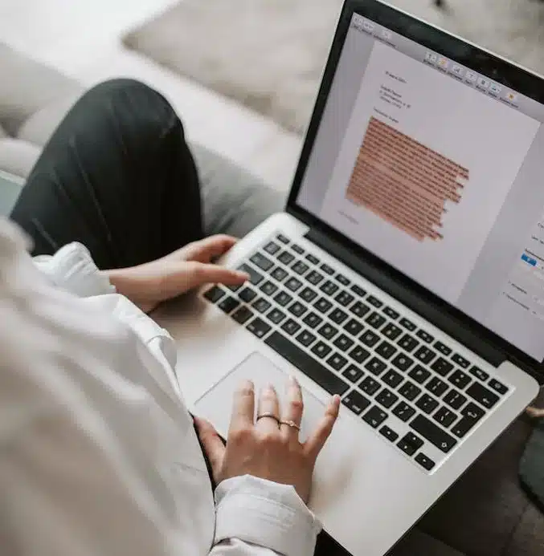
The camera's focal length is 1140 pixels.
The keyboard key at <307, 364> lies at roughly 40.8 inches from the camera.
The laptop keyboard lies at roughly 41.0 inches from the camera.
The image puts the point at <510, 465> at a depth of 41.4 inches.
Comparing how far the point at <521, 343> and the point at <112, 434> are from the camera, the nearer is the point at <112, 434>.
